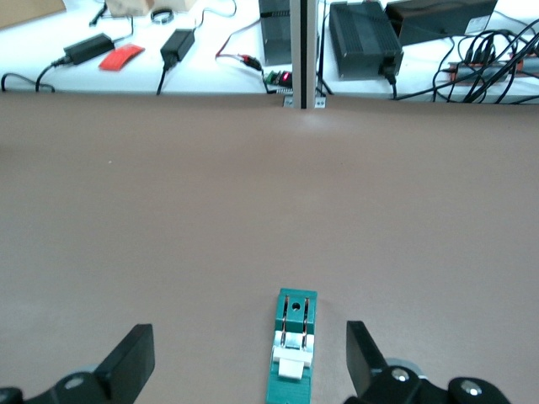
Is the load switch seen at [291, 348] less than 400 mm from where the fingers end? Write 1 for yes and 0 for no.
1
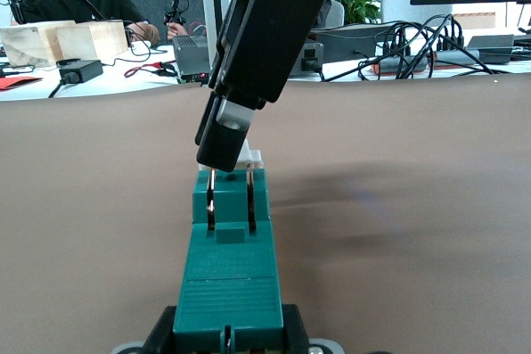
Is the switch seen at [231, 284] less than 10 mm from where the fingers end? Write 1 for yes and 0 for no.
0
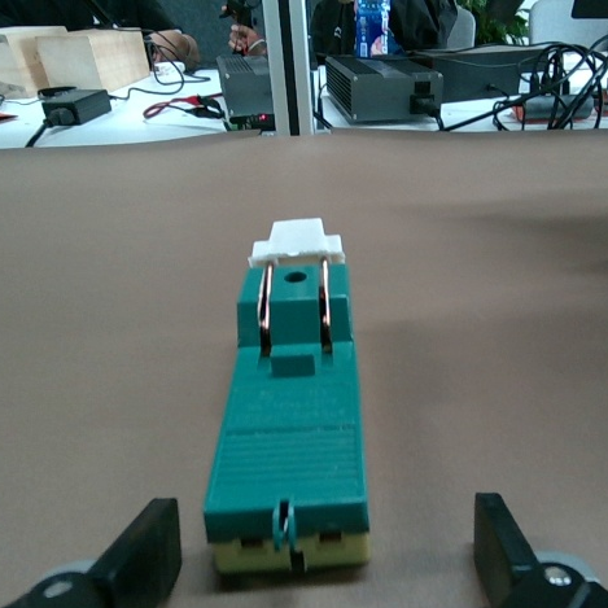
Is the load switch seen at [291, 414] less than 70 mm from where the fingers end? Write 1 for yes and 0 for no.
1
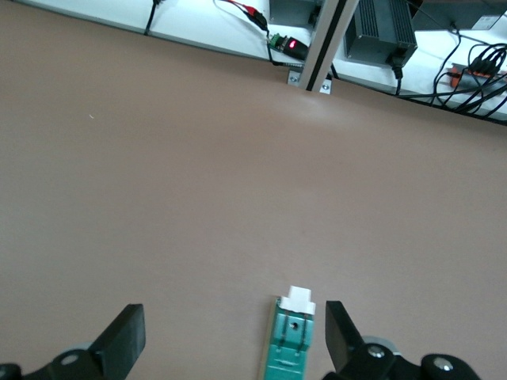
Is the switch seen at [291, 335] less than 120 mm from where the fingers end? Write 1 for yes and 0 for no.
0
